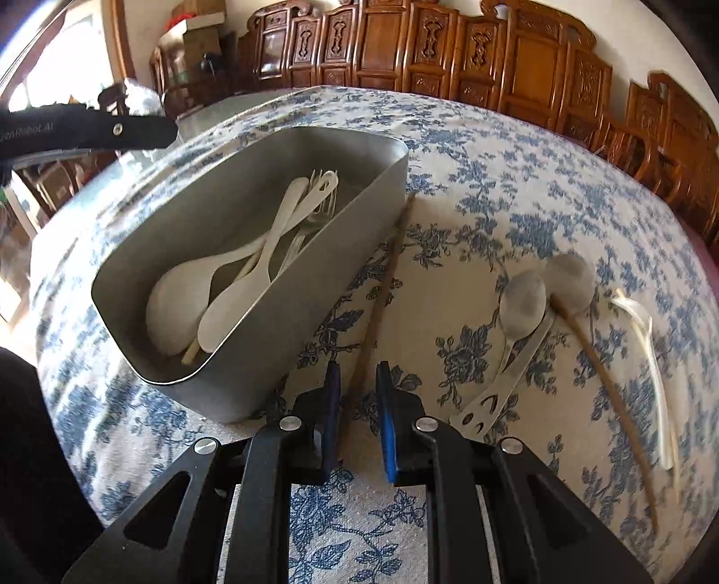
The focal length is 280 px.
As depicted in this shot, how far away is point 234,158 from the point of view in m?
0.17

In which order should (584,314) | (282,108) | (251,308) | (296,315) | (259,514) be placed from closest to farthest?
(259,514) < (251,308) < (296,315) < (584,314) < (282,108)

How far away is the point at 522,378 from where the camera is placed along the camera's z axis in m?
0.12

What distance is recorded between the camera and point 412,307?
0.505ft

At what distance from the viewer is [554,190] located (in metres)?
0.24

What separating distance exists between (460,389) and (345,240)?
0.303 feet

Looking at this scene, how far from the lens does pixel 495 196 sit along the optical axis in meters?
0.23

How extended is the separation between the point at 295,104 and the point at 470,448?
2.019 feet

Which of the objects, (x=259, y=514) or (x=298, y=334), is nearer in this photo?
(x=259, y=514)

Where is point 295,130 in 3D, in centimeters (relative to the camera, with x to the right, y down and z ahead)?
(-5.4, -14.9, 20.2)

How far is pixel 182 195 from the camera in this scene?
0.15m

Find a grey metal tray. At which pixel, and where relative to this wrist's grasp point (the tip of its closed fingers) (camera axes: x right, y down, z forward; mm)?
(315,278), offset (-20, -47, -9)

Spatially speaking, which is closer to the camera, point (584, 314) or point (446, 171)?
point (584, 314)

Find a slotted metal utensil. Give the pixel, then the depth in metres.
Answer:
(503, 395), 0.120 metres

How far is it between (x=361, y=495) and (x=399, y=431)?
48 millimetres

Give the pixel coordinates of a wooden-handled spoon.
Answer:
[613,391]

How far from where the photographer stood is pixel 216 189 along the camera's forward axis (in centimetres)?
17.4

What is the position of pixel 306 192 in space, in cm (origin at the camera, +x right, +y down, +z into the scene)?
(-3.9, -8.3, 19.3)

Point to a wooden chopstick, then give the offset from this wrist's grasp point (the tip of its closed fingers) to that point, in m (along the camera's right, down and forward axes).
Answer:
(382, 291), offset (0.013, -0.043, 0.032)

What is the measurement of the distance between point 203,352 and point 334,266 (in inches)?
3.40

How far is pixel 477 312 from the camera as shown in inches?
5.92

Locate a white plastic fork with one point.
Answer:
(647, 342)
